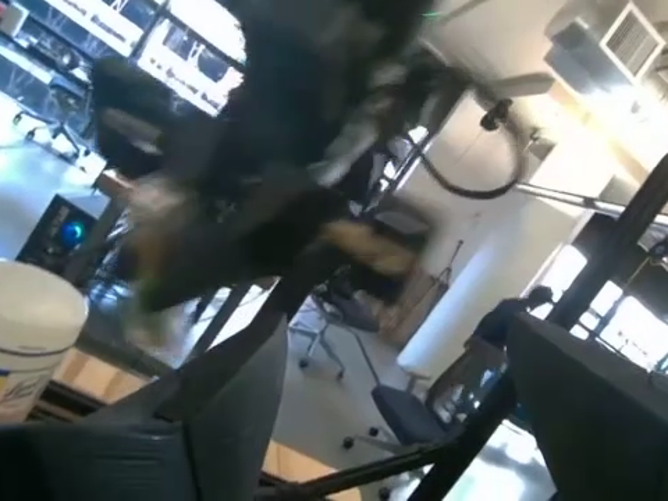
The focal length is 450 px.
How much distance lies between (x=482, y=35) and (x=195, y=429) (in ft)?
14.230

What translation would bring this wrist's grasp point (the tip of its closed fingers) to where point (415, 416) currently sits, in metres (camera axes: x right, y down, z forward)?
(0.457, 0.947, 2.473)

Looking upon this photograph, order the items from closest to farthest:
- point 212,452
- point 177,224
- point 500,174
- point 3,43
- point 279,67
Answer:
point 212,452
point 177,224
point 279,67
point 3,43
point 500,174

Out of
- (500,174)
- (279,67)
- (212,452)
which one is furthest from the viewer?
(500,174)

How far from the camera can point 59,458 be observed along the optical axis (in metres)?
0.037

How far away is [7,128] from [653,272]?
629.2cm

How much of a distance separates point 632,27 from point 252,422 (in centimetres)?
312.0

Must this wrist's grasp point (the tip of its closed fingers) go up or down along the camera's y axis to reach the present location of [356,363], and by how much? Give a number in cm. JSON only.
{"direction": "down", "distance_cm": 97.5}

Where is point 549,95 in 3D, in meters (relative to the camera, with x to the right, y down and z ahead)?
(1.844, -1.332, 3.745)

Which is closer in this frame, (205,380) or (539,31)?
(205,380)

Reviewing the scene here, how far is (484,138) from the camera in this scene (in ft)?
15.223

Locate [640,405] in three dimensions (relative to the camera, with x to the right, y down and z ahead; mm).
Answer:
(44, 22, 60)

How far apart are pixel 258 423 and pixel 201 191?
0.419ft

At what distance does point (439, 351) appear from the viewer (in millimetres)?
4411

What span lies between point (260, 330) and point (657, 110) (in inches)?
134.85

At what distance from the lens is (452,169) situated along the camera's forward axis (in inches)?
184.22

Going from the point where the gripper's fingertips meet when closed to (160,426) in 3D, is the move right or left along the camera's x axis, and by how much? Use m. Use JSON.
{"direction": "left", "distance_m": 0.039}

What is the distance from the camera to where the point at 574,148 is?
13.609ft

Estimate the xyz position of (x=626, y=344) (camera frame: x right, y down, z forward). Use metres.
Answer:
(3.140, 1.008, 4.590)

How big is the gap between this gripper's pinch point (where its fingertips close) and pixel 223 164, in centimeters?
12.6

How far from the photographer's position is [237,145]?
20.6 cm

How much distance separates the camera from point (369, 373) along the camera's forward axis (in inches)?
153.44

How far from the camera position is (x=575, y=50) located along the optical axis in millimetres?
2550

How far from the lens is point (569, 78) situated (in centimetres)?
284.0

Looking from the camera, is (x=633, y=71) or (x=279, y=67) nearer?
(x=279, y=67)

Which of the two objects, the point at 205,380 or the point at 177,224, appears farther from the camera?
the point at 177,224

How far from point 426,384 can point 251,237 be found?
3154mm
